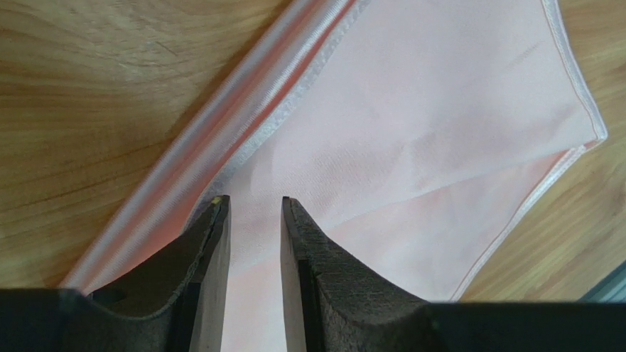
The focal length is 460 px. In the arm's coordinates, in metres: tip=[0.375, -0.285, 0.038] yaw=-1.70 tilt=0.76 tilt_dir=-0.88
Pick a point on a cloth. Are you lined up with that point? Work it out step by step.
Cloth: pixel (403, 112)
Spot straight below the gripper: (219, 183)
Error right in the picture ≈ 0.098 m
Error up in the picture ≈ 0.012 m
Picture right, in the arm's axes = (cos(yaw), sin(yaw)) = (cos(-1.70), sin(-1.70)) = (-0.129, -0.992)
Picture up, in the arm's axes = (-sin(yaw), cos(yaw)) = (0.992, -0.129)
Move = error right × picture right + error up × picture up = 0.098 × (-0.129, -0.992) + 0.012 × (0.992, -0.129) = (-0.001, -0.099) m
Goal = tip + move = (0.375, -0.285) + (-0.001, -0.099) = (0.374, -0.384) m
Length of the move = √((-0.001)² + (-0.099)²) = 0.099 m
Lined up (within 0.02 m)? 0.099 ≥ 0.02, so no
